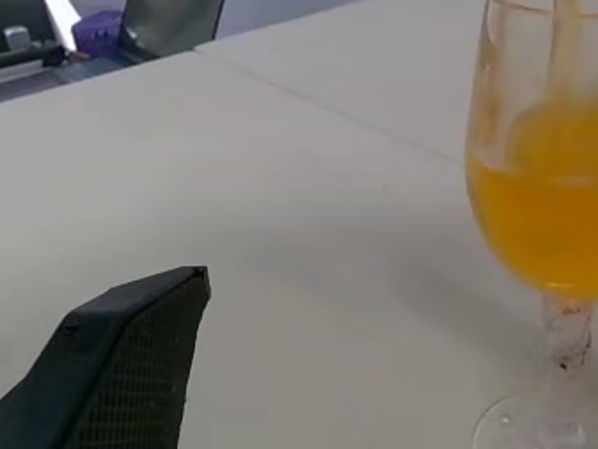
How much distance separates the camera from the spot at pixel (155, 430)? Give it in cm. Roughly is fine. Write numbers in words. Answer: eight centimetres
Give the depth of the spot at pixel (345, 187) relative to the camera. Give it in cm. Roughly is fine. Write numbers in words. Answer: forty-six centimetres
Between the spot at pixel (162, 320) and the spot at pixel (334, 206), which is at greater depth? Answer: the spot at pixel (334, 206)
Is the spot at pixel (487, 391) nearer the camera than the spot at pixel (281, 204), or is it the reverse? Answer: the spot at pixel (487, 391)
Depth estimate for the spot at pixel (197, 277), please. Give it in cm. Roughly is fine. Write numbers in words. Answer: ten centimetres
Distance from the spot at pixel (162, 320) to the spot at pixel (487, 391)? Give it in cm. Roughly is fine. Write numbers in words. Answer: twenty-three centimetres
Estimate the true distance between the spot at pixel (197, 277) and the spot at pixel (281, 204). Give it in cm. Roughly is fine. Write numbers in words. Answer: thirty-five centimetres
